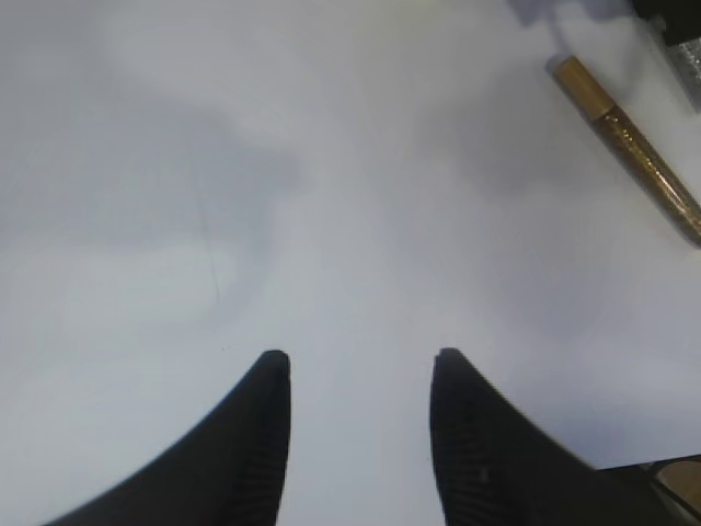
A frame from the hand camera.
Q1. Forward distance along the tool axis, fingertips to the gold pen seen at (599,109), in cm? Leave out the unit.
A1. 15.9

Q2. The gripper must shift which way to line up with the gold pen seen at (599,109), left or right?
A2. right

